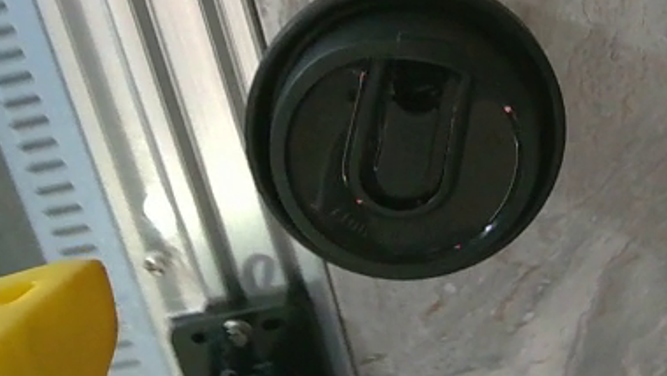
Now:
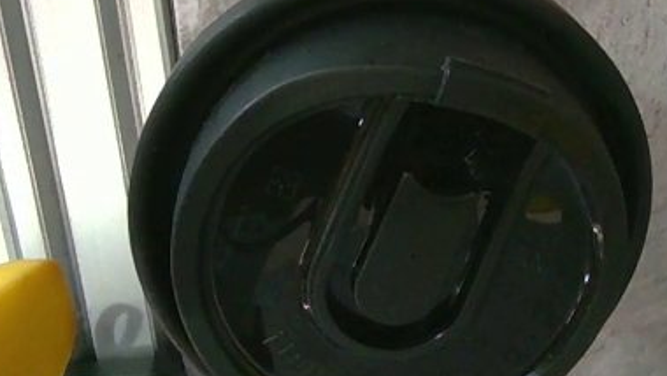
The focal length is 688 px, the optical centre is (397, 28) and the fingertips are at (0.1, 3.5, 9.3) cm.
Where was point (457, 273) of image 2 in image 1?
[435, 159]
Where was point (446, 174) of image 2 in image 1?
[418, 100]
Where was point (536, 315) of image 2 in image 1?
[491, 182]
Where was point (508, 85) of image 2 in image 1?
[435, 43]
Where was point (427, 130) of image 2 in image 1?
[401, 75]
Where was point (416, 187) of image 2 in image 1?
[399, 109]
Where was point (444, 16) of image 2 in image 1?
[405, 10]
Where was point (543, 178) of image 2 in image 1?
[472, 95]
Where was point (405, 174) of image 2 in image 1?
[391, 102]
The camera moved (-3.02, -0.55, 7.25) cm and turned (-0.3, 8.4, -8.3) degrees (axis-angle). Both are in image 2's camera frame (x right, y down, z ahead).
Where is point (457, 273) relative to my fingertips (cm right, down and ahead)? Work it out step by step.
Same point in image 1: (435, 159)
Lens distortion: small
Corrected for the turn = (435, 159) rotated by (0.3, -8.4, 8.3) degrees = (315, 153)
Shift in x = 315 - 457 = -142 px
Pixels from centre = 315 - 397 = -82 px
Depth = (focal length * move right - pixels from centre * move ahead) / shift = (688 * (-3.02) - (-82) * 7.25) / (-142) = (-2077.76 - (-594.5)) / (-142) = -1483.26 / (-142) = 10.4 cm
Right of the camera = (x - centre x) * depth / focal length = (457 - 397) * 10.4 / 688 = 0.9 cm
Down from the camera = (y - centre y) * depth / focal length = (273 - 28) * 10.4 / 688 = 3.7 cm
From the fingertips = (right, down, depth) - fingertips = (0.9, 3.7, 10.4) - (0.1, 3.5, 9.3) = (0.8, 0.2, 1.1) cm
Between the fingers? maybe
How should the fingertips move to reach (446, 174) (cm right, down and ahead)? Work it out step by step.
Same point in image 1: (418, 100)
Lens distortion: small
Corrected for the turn = (418, 100) rotated by (0.3, -8.4, 8.3) degrees = (307, 92)
Shift in x = 307 - 446 = -139 px
Pixels from centre = 307 - 397 = -90 px
Depth = (focal length * move right - pixels from centre * move ahead) / shift = (688 * (-3.02) - (-90) * 7.25) / (-139) = (-2077.76 - (-652.5)) / (-139) = -1425.26 / (-139) = 10.3 cm
Right of the camera = (x - centre x) * depth / focal length = (446 - 397) * 10.3 / 688 = 0.7 cm
Down from the camera = (y - centre y) * depth / focal length = (174 - 28) * 10.3 / 688 = 2.2 cm
From the fingertips = (right, down, depth) - fingertips = (0.7, 2.2, 10.3) - (0.1, 3.5, 9.3) = (0.6, -1.3, 1.0) cm
Between the fingers? maybe
